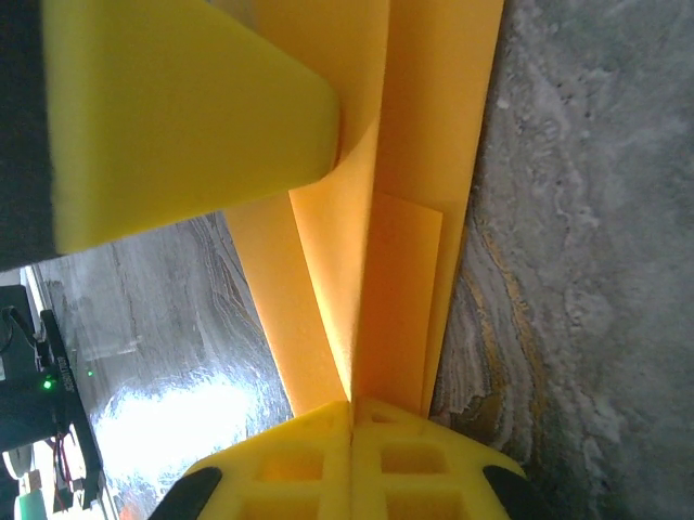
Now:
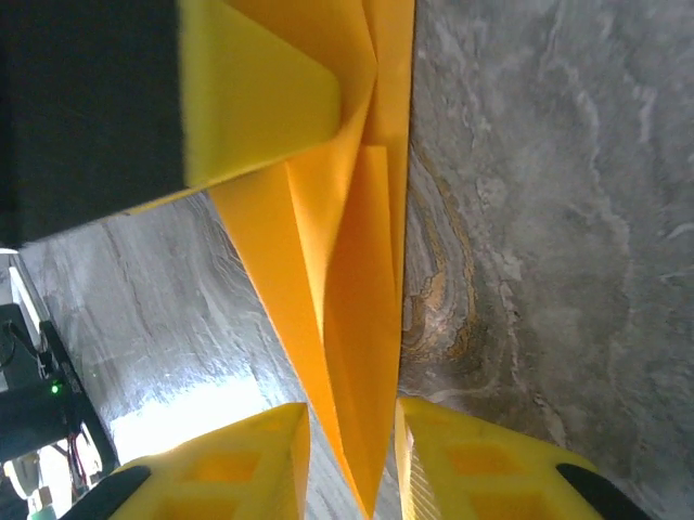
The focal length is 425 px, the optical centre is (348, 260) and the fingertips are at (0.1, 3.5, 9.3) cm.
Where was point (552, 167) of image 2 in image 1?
[692, 300]
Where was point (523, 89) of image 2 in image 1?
[660, 179]
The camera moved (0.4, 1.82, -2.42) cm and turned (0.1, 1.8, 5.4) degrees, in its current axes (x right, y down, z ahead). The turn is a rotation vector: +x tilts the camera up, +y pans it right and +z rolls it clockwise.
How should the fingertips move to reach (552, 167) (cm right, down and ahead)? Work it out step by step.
In image 1: (692, 300)
Lens distortion: small
Corrected for the turn = (692, 300) rotated by (-0.1, -1.8, -5.4) degrees = (673, 269)
Parallax in x = 673 - 552 = 121 px
Pixels from centre = 673 - 348 = 325 px
Depth = (focal length * move right - pixels from centre * move ahead) / parallax = (425 * 0.4 - 325 * (-2.42)) / 121 = (170 - (-786.5)) / 121 = 956.5 / 121 = 7.9 cm
Right of the camera = (x - centre x) * depth / focal length = (552 - 348) * 7.9 / 425 = 3.8 cm
Down from the camera = (y - centre y) * depth / focal length = (167 - 260) * 7.9 / 425 = -1.7 cm
From the fingertips = (right, down, depth) - fingertips = (3.8, -1.7, 7.9) - (0.1, 3.5, 9.3) = (3.7, -5.2, -1.4) cm
Between the fingers? no
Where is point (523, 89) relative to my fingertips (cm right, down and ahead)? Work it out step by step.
In image 1: (660, 179)
Lens distortion: small
Corrected for the turn = (660, 179) rotated by (-0.1, -1.8, -5.4) degrees = (631, 154)
Parallax in x = 631 - 523 = 108 px
Pixels from centre = 631 - 348 = 283 px
Depth = (focal length * move right - pixels from centre * move ahead) / parallax = (425 * 0.4 - 283 * (-2.42)) / 108 = (170 - (-684.86)) / 108 = 854.86 / 108 = 7.9 cm
Right of the camera = (x - centre x) * depth / focal length = (523 - 348) * 7.9 / 425 = 3.3 cm
Down from the camera = (y - centre y) * depth / focal length = (89 - 260) * 7.9 / 425 = -3.2 cm
From the fingertips = (right, down, depth) - fingertips = (3.3, -3.2, 7.9) - (0.1, 3.5, 9.3) = (3.2, -6.7, -1.4) cm
Between the fingers? no
